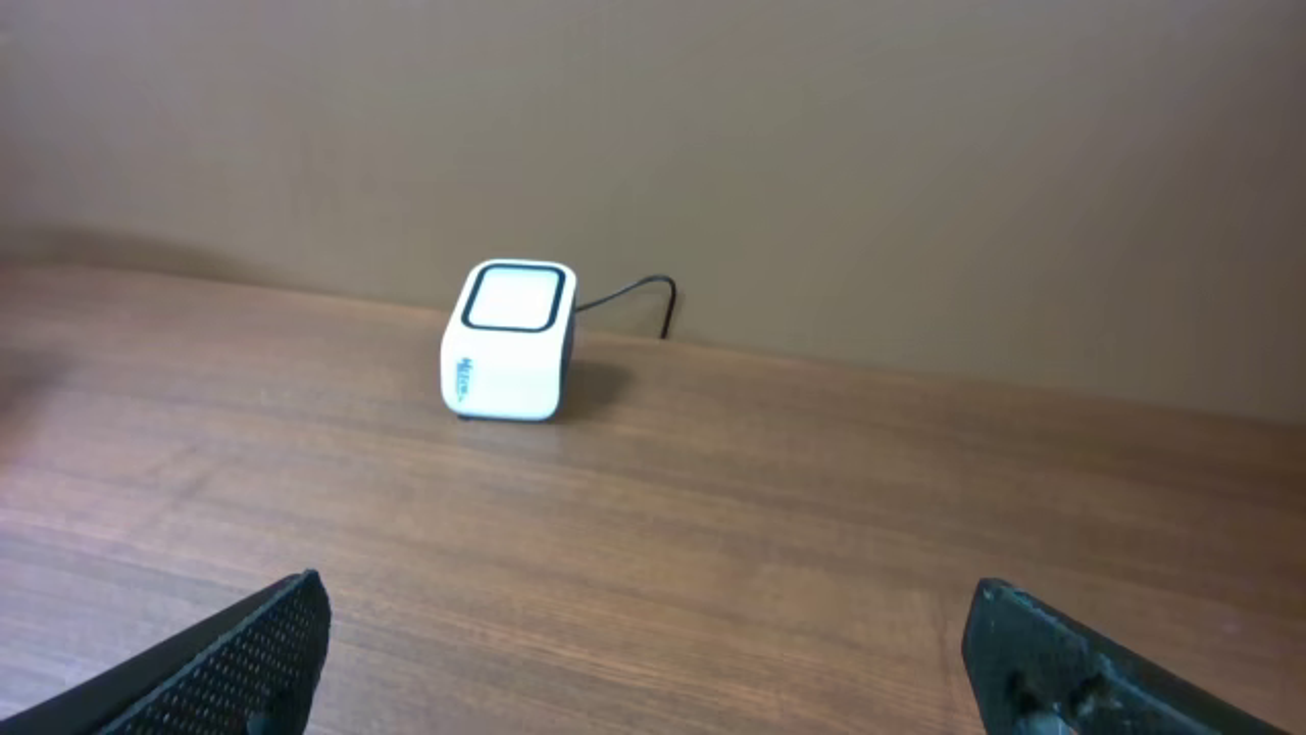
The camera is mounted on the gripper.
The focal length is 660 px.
Tell me if the white scanner would slide into a 4 cm opening without touching the sides. Reply YES or NO.
NO

